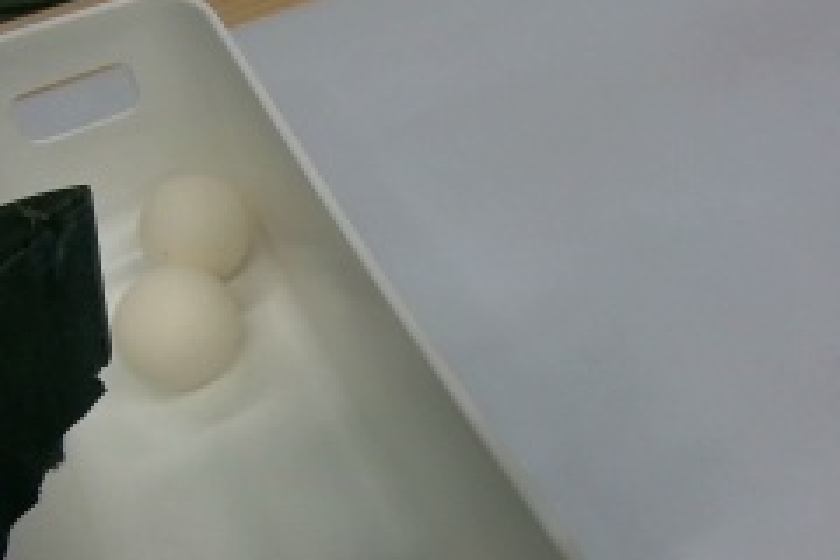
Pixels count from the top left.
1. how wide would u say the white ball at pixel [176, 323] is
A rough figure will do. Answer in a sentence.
The real-world width of the white ball at pixel [176, 323] is close to 4 cm.
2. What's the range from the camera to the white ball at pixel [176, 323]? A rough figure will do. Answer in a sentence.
Along the camera's viewing axis, the white ball at pixel [176, 323] is 25 cm out.
